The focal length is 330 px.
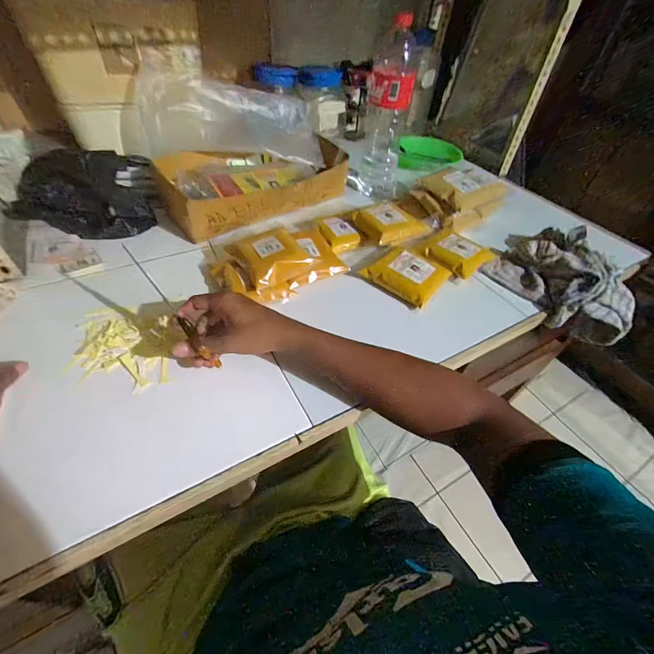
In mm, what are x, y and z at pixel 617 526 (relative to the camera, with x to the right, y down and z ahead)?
(211, 145, 239)

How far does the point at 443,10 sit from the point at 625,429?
1.456 metres

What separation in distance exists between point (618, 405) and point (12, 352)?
5.405 ft

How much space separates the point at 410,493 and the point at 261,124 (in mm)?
1143

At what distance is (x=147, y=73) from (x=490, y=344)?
75.7 cm

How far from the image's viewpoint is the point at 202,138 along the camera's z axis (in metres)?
0.642

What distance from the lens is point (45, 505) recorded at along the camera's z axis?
1.047 feet

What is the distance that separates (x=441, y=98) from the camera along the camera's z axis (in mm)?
1030

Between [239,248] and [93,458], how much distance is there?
0.332 metres

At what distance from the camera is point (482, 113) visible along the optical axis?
94.1 centimetres

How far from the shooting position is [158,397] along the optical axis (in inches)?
16.02

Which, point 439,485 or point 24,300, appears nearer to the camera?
point 24,300

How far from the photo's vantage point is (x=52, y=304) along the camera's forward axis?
481mm

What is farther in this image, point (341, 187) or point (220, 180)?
point (341, 187)

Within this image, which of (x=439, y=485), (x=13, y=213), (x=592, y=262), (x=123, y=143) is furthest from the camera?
(x=439, y=485)

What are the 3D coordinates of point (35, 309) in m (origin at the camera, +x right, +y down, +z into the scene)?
(-0.419, -0.025, 0.473)

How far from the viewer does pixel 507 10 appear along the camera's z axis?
819mm

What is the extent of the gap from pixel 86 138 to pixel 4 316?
391mm

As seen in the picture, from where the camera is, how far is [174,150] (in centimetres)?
64.2

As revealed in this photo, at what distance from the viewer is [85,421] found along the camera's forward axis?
0.367 metres

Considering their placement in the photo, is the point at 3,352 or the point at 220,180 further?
the point at 220,180

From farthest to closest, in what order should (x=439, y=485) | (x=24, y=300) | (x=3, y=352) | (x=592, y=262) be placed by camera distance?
(x=439, y=485) > (x=592, y=262) > (x=24, y=300) > (x=3, y=352)

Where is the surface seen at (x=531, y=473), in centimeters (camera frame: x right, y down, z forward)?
(18.7, 13.4, 30.1)
